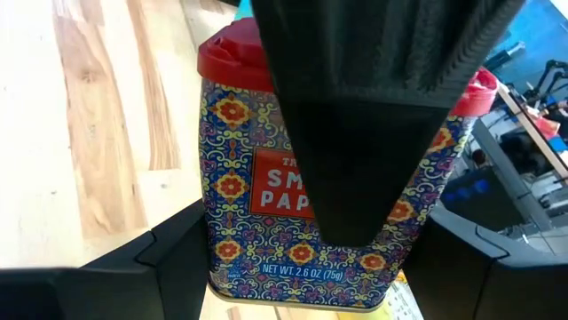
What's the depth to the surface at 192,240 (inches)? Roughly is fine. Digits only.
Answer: 3
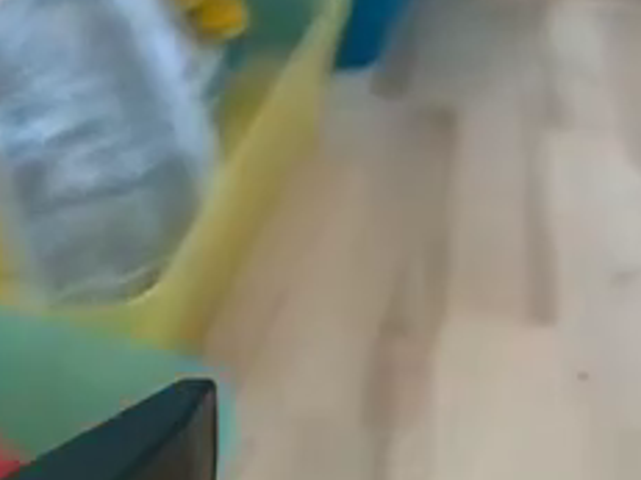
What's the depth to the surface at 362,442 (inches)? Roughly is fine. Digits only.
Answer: 10
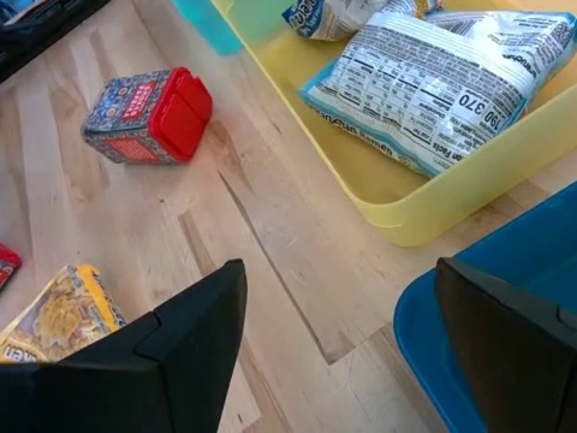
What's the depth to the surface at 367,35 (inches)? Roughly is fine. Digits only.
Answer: 9
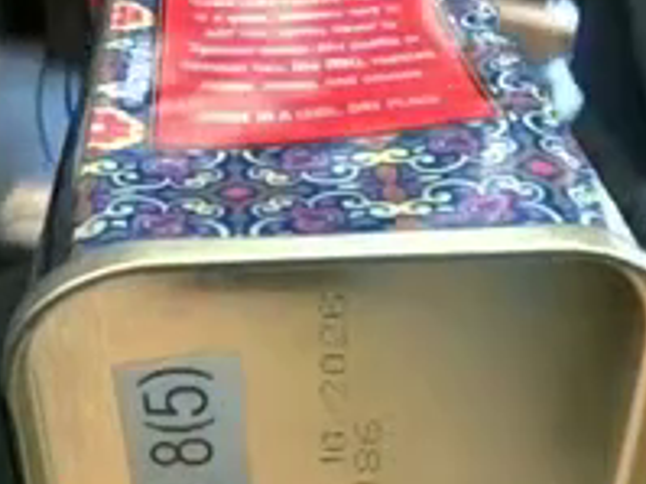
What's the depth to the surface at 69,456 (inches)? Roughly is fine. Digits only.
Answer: 3
